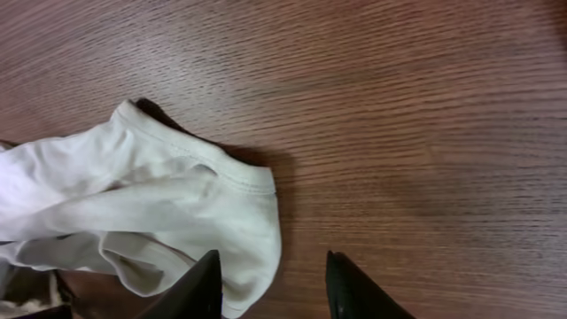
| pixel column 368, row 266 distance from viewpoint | 6.5 in. |
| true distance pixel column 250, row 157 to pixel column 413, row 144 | 3.5 in. |
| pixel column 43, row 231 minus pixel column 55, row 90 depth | 1.2 in. |
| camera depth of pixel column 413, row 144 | 5.5 in. |
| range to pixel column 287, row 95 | 6.0 in. |
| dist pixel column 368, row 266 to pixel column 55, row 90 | 9.5 in. |
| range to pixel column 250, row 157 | 6.7 in. |
